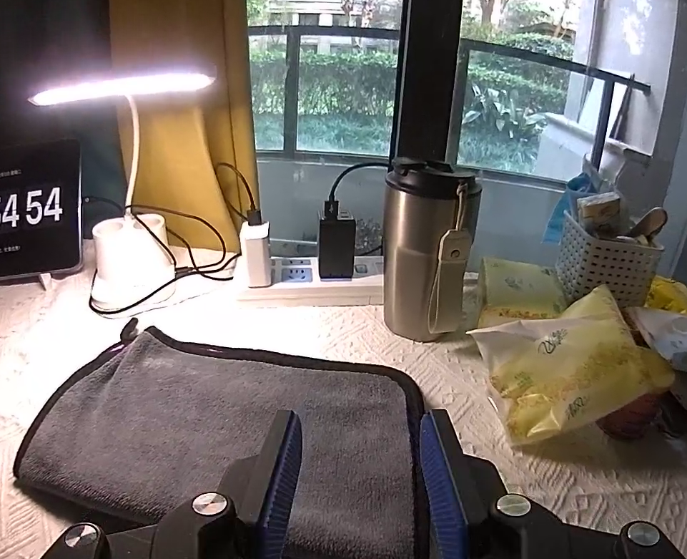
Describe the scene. A table with a pale textured cover stands by a window that looks out on greenery. On it are a grey cloth with dark edging, a lit lamp, a power strip with chargers, a metal tumbler, yellow packets and a basket of odds and ends. Two dark gripper fingers with blue pads reach in from the bottom.
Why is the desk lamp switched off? The desk lamp is actually on and shining brightly.
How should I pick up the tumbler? Grip its body firmly and keep it upright.
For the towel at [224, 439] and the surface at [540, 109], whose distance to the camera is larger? surface at [540, 109]
